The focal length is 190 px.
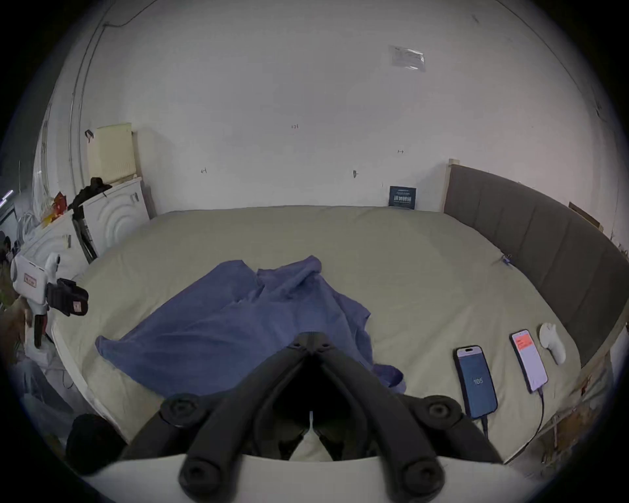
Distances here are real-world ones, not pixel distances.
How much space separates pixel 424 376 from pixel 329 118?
1132mm

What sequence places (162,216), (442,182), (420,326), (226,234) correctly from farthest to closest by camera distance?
1. (162,216)
2. (442,182)
3. (226,234)
4. (420,326)

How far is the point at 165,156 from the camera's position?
0.96m

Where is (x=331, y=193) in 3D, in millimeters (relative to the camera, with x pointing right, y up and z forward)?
(101, 349, 1069)

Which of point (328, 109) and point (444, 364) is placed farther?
point (328, 109)

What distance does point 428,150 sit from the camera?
875 mm

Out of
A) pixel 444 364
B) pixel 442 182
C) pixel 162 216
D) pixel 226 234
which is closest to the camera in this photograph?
pixel 444 364

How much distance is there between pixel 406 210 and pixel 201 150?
134.3 cm

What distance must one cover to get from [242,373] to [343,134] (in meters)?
1.10

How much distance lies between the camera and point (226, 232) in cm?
73.9

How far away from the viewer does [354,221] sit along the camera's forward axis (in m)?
0.80

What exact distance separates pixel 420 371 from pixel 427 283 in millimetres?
246

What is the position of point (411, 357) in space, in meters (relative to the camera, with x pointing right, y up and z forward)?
(0.169, -0.184, 0.263)

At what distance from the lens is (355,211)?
3.095ft

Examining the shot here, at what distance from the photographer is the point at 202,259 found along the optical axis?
544 mm

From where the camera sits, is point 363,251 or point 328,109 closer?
point 363,251

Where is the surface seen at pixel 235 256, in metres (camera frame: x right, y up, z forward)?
(-0.254, -0.016, 0.559)

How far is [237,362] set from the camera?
261 mm

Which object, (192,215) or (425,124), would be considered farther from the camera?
(192,215)

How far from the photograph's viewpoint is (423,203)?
1.04 metres

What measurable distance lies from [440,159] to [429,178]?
0.15 metres

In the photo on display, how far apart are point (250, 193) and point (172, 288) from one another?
826mm

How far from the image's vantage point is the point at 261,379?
0.06m
